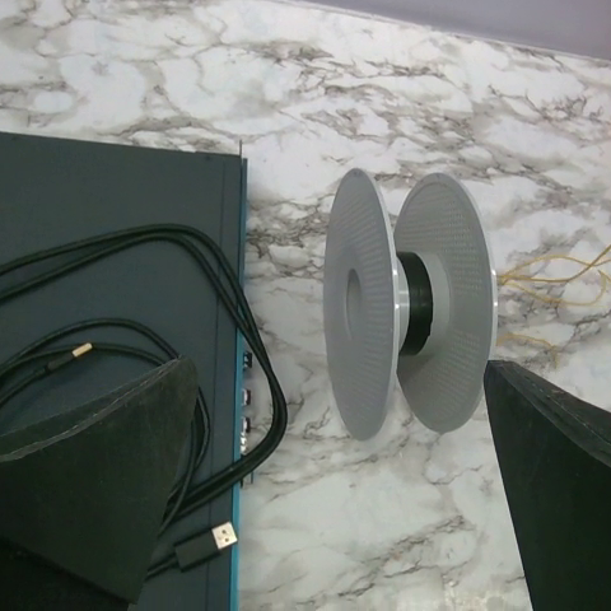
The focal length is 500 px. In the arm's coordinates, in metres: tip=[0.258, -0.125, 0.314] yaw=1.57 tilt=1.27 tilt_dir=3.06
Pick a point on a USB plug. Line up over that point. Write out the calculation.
USB plug: pixel (215, 537)
Going straight down, the gripper lands at: (266, 458)
Error right in the image ≈ -0.030 m
Error up in the image ≈ -0.055 m
Image right, in the arm's axes = (cos(yaw), sin(yaw)) = (cos(1.57), sin(1.57)) = (0.001, 1.000)
Image up, in the arm's axes = (-sin(yaw), cos(yaw)) = (-1.000, 0.001)
Move = error right × image right + error up × image up = -0.030 × (0.001, 1.000) + (-0.055) × (-1.000, 0.001) = (0.055, -0.030) m
Target = tip + move = (0.258, -0.125) + (0.055, -0.030) = (0.313, -0.155) m
Distance to move = √(0.055² + (-0.030)²) = 0.063 m
Lined up before the move (within 0.02 m)? 0.063 ≥ 0.02, so no
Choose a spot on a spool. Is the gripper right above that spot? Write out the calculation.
Spool: pixel (410, 306)
Going straight down, the gripper lands at: (266, 458)
Error right in the image ≈ 0.085 m
Error up in the image ≈ 0.097 m
Image right, in the arm's axes = (cos(yaw), sin(yaw)) = (cos(1.57), sin(1.57)) = (0.001, 1.000)
Image up, in the arm's axes = (-sin(yaw), cos(yaw)) = (-1.000, 0.001)
Move = error right × image right + error up × image up = 0.085 × (0.001, 1.000) + 0.097 × (-1.000, 0.001) = (-0.097, 0.085) m
Target = tip + move = (0.258, -0.125) + (-0.097, 0.085) = (0.161, -0.040) m
Distance to move = √((-0.097)² + 0.085²) = 0.129 m
Lined up (within 0.02 m)? 0.129 ≥ 0.02, so no
